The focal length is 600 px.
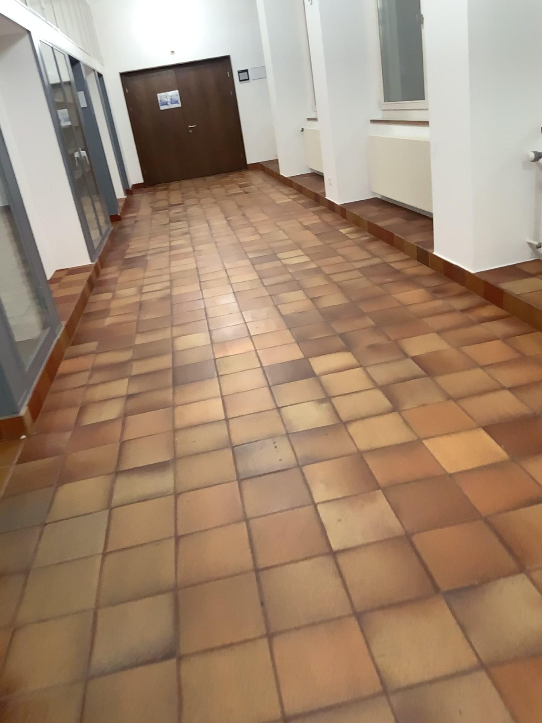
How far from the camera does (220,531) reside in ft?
6.78

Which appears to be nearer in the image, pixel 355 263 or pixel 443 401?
pixel 443 401

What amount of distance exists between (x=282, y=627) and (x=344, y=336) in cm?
207

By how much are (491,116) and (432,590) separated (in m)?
2.87

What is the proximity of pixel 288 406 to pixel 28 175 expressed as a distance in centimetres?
330

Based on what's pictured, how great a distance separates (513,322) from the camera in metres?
3.30

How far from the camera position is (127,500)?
232 centimetres

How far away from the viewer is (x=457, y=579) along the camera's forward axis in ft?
5.61

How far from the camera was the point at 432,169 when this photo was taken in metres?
4.09

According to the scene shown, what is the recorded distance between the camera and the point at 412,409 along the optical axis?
8.55 feet

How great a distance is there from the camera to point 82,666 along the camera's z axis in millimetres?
1633

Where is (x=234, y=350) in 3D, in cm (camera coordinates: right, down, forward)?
(-21, -2, 355)

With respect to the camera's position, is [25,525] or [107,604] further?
[25,525]

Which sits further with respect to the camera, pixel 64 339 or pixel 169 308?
pixel 169 308

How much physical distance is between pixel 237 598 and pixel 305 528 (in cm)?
35

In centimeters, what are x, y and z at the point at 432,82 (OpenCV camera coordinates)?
(104, -175, 387)

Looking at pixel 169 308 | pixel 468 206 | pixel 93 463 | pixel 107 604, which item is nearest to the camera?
pixel 107 604

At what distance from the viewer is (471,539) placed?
1849mm

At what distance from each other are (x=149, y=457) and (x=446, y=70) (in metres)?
2.87

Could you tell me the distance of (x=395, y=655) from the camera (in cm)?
152

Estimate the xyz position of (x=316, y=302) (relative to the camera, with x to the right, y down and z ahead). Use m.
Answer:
(0.32, -0.35, 4.12)

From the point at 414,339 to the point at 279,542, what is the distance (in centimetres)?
168

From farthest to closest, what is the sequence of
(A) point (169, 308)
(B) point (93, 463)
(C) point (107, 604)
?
(A) point (169, 308) > (B) point (93, 463) > (C) point (107, 604)
